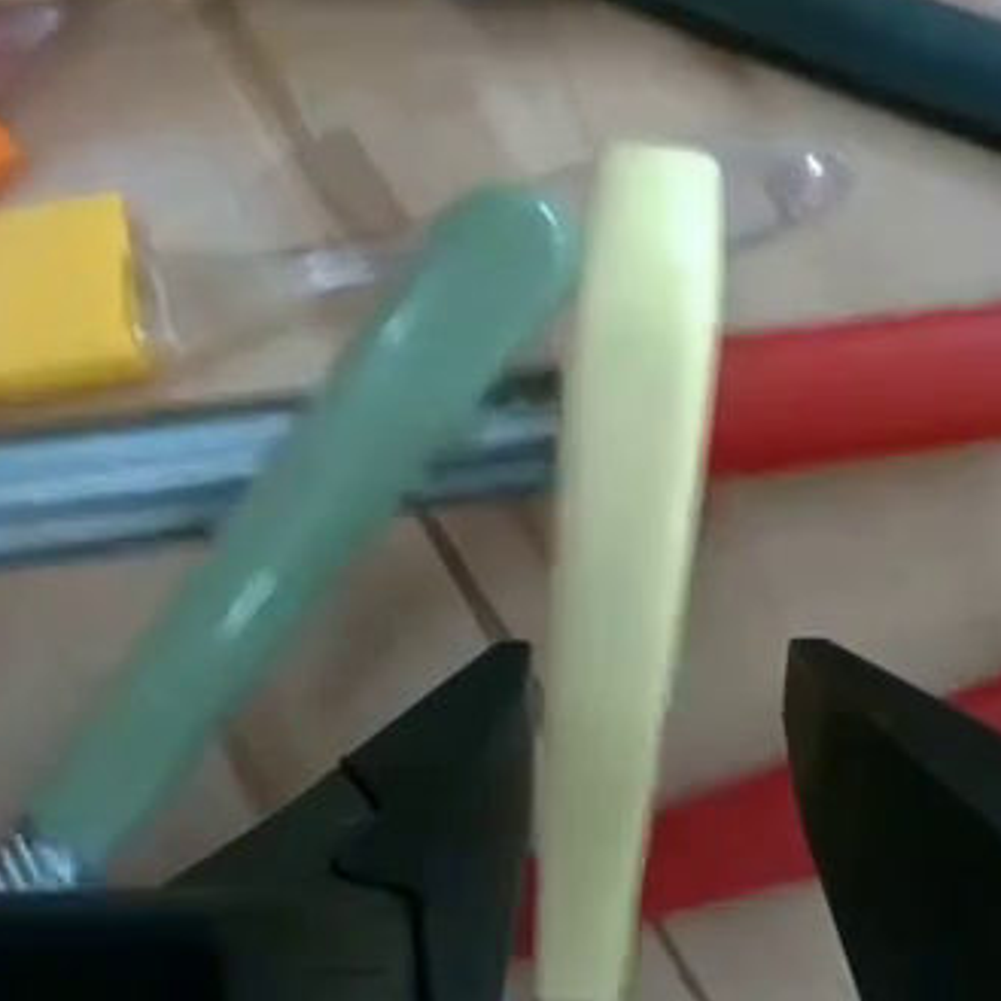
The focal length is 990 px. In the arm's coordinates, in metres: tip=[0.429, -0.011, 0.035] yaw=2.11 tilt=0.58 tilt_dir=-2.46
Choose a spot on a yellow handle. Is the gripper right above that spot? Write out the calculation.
Yellow handle: at (625, 530)
Where the gripper would land: (687, 711)
Error right in the image ~ -0.006 m
Error up in the image ~ 0.017 m
Image right, in the arm's axes = (cos(yaw), sin(yaw)) = (cos(2.11), sin(2.11)) = (-0.513, 0.858)
Image up, in the arm's axes = (-sin(yaw), cos(yaw)) = (-0.858, -0.513)
Move = error right * image right + error up * image up = -0.006 * (-0.513, 0.858) + 0.017 * (-0.858, -0.513) = (-0.012, -0.014) m
Target = tip + move = (0.429, -0.011) + (-0.012, -0.014) = (0.417, -0.025) m
Distance to move = sqrt((-0.012)**2 + (-0.014)**2) = 0.018 m
Lined up (within 0.02 m)? 0.018 < 0.02, so yes
